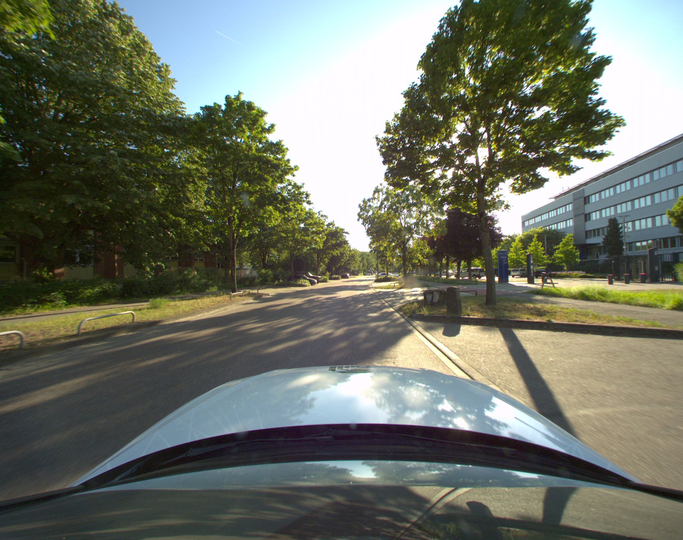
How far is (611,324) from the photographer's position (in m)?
5.52

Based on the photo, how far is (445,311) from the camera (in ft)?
26.2

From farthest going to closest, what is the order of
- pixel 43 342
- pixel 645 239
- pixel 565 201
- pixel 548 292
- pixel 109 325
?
1. pixel 565 201
2. pixel 645 239
3. pixel 548 292
4. pixel 109 325
5. pixel 43 342

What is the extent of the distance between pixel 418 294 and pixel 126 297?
17084mm

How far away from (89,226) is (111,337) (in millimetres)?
13435

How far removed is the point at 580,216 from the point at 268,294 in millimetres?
70628

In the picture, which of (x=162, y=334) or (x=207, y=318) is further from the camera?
(x=207, y=318)

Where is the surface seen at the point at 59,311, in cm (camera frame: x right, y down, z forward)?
(-1221, 178, 1087)

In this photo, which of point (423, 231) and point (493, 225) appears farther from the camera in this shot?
point (493, 225)

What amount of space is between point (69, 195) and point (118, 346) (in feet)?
25.1

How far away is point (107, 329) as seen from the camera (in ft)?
22.4

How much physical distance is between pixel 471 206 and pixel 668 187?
52.3 meters

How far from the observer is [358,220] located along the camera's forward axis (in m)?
24.0

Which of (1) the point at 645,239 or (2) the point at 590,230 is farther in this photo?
(2) the point at 590,230

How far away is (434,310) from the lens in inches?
328

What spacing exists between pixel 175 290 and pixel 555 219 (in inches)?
3277

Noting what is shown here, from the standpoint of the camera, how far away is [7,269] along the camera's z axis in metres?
19.0

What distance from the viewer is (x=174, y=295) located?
18.2 metres

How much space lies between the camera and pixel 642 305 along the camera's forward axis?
26.3ft

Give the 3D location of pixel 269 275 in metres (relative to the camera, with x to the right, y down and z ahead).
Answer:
(-11.39, 0.97, 37.74)

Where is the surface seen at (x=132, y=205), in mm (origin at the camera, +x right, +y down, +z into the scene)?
(-8955, -2585, 10687)

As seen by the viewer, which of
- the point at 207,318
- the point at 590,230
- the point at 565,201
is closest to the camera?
the point at 207,318

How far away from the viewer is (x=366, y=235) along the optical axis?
41434 mm
